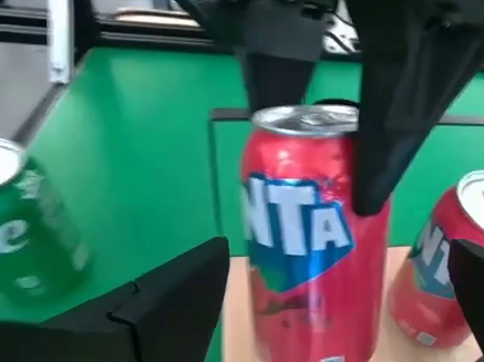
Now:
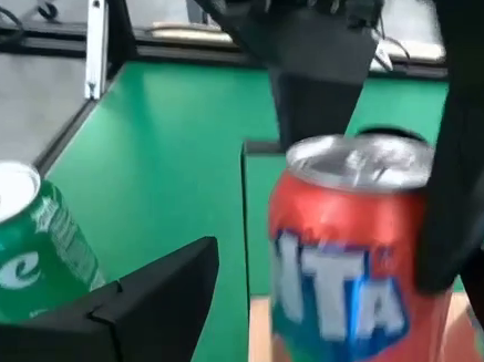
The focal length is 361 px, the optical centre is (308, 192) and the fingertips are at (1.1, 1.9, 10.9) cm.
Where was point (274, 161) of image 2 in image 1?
[240, 124]
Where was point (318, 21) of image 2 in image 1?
[275, 8]
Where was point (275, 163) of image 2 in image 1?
[241, 126]
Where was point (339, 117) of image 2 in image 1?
[296, 88]
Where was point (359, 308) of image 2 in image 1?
[314, 230]
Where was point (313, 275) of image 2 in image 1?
[277, 206]
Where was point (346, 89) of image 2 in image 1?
[301, 64]
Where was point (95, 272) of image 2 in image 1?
[79, 243]
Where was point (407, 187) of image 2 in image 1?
[343, 132]
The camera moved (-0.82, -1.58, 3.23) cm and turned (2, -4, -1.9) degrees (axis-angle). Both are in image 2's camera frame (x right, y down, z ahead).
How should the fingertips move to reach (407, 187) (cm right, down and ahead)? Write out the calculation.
Match in image 1: (343, 132)
Lens distortion: small
Corrected for the turn = (343, 132) rotated by (-2, 4, 1.9) degrees = (370, 146)
Shift in y = 146 - 187 = -41 px
Pixels from centre = 146 - 192 = -46 px
Depth = (focal length · move down - pixels from centre · move ahead) / shift = (361 · (-1.58) - (-46) · 3.23) / (-41) = (-570.38 - (-148.58)) / (-41) = -421.8 / (-41) = 10.3 cm
Right of the camera = (x - centre x) · depth / focal length = (407 - 308) · 10.3 / 361 = 2.8 cm
Down from the camera = (y - centre y) · depth / focal length = (187 - 192) · 10.3 / 361 = -0.1 cm
Offset = (right, down, depth) - fingertips = (2.8, -0.1, 10.3) - (1.1, 1.9, 10.9) = (1.7, -2.0, -0.6) cm
If I closed now, would that point be between the fingertips? no
